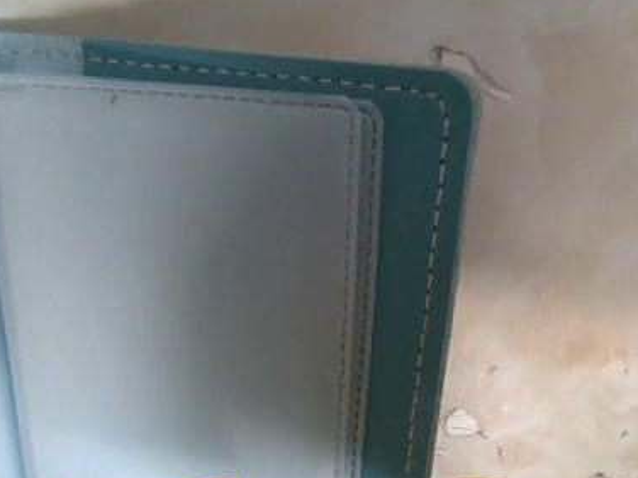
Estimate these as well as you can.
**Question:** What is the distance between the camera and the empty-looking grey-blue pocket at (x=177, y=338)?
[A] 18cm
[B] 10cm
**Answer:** B

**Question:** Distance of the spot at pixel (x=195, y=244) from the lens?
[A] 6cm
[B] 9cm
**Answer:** B

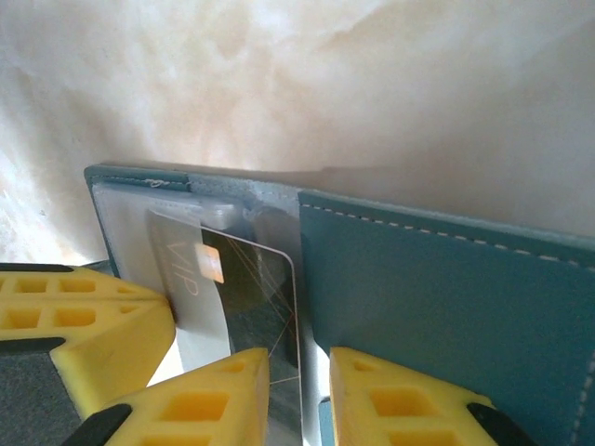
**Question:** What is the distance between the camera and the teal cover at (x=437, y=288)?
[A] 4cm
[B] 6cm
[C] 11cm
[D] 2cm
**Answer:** B

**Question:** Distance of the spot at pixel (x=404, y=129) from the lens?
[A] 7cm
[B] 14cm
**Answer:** A

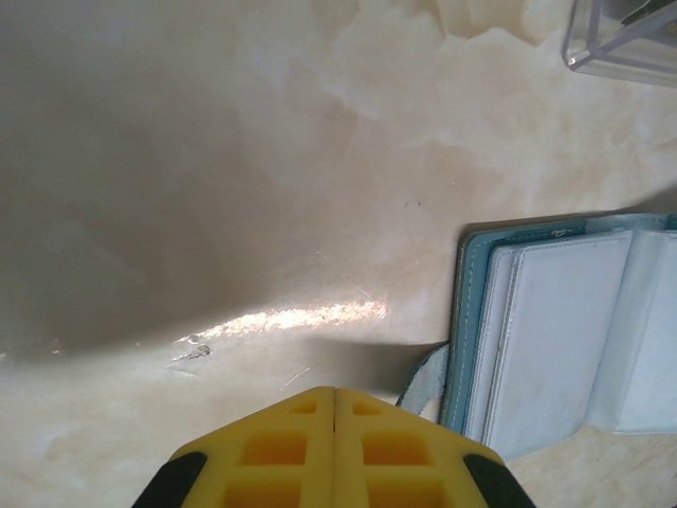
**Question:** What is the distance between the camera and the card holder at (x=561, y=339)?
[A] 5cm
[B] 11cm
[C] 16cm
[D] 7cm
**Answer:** C

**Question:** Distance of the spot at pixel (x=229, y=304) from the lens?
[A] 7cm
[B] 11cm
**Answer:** B

